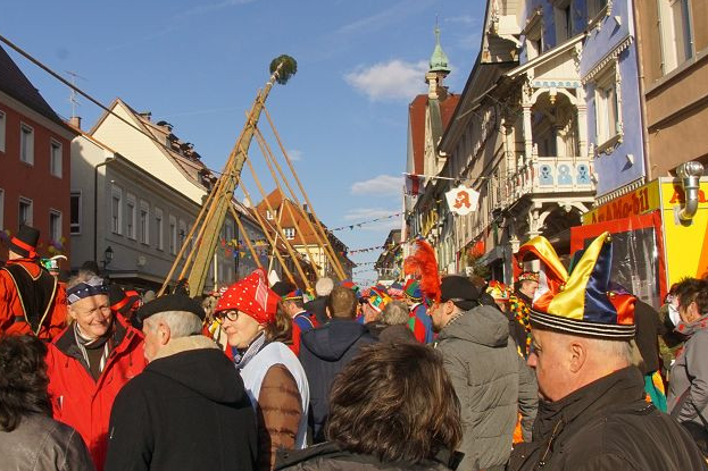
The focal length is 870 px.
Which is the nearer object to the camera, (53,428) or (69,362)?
(53,428)

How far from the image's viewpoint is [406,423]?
2444 mm

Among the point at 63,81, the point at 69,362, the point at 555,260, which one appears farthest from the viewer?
the point at 63,81

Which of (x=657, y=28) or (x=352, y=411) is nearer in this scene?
(x=352, y=411)

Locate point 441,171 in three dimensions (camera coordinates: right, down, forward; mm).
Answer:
(5235, -3849, 52751)

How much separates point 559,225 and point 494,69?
9.01 metres

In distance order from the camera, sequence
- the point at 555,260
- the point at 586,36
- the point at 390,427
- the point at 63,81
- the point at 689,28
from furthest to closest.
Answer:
the point at 586,36 > the point at 689,28 > the point at 63,81 > the point at 555,260 > the point at 390,427

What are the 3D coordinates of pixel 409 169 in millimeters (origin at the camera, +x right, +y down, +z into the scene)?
(4939, -5914, 78193)

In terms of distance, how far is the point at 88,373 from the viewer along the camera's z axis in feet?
14.9

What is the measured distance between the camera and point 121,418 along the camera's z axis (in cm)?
318

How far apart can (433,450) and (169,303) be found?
1.65 metres

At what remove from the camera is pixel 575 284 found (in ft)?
8.62

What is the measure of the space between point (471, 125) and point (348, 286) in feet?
111

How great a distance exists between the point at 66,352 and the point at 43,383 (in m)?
1.26

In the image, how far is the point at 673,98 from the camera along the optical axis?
54.4 feet

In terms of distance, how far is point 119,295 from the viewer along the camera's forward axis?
7853 millimetres

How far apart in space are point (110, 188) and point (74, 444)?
104 feet

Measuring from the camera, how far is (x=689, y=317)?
6.06m

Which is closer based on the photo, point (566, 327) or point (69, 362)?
point (566, 327)

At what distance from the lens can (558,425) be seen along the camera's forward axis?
242cm

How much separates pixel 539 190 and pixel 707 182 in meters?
9.21

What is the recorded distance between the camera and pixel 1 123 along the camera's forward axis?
82.3ft

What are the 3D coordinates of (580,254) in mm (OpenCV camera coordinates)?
(718, 59, 2833)
